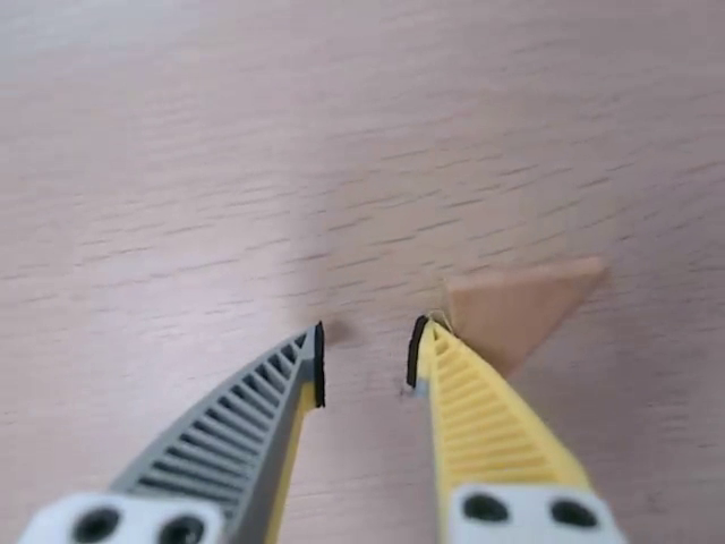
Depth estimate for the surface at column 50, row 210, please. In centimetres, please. Its depth is about 11.0cm.
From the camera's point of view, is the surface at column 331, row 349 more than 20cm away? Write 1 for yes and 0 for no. 0
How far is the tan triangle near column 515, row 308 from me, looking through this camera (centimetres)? Roughly 11.2cm from the viewpoint.
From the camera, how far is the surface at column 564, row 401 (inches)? Around 4.7in.
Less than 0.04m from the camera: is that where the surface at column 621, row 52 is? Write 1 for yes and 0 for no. 0
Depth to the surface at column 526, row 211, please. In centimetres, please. That's 10.5cm.
